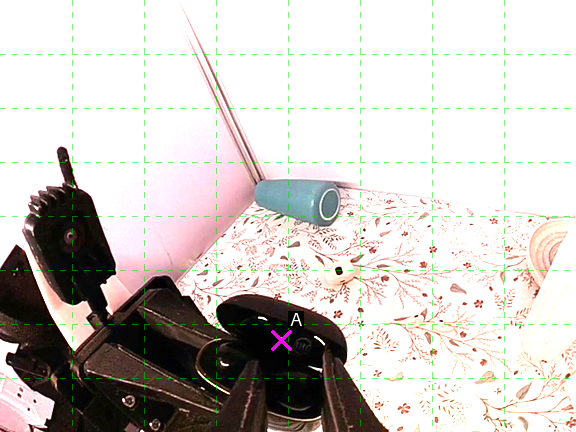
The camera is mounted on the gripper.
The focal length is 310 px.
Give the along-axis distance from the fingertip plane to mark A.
16 mm

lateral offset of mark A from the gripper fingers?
left 4 mm

